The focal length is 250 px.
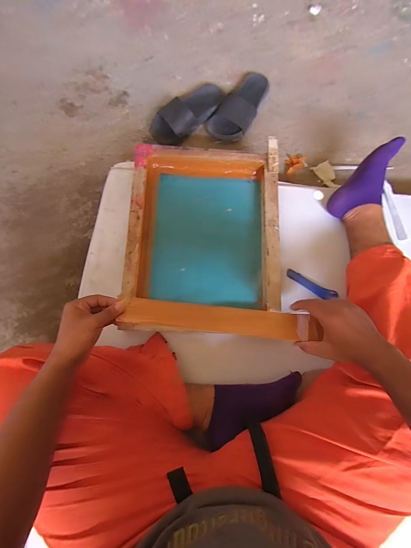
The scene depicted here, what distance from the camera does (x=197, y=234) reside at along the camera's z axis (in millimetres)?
666

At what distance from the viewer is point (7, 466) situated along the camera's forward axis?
30.7 cm

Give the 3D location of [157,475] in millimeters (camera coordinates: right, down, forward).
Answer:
(-80, 337, 426)

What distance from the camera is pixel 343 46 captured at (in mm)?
874

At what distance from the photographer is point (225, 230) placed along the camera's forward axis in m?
0.670

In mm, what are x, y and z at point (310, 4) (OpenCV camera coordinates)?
(370, -947, 894)

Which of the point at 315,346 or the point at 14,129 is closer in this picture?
the point at 315,346

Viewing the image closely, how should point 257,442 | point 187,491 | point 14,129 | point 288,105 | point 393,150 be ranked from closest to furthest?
point 187,491
point 257,442
point 393,150
point 14,129
point 288,105

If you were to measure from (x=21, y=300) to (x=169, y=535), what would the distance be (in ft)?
1.965

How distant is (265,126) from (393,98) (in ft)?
1.456

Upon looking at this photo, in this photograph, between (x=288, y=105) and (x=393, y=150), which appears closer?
(x=393, y=150)

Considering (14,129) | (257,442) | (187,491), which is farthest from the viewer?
(14,129)

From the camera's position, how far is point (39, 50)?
0.814 meters

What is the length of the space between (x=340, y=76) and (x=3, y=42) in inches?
43.54

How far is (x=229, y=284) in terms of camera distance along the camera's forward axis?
2.116 ft

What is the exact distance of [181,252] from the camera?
0.653 m

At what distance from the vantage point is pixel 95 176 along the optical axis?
74.8 cm

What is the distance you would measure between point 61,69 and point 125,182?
49.0 cm

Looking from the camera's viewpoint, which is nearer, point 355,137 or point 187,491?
point 187,491

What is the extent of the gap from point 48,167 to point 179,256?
46.9 cm

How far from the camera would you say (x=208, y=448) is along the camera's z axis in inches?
18.77

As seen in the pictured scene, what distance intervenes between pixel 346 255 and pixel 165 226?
18.42 inches

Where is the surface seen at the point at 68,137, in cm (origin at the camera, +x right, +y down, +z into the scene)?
(-40.6, -40.4, 75.6)
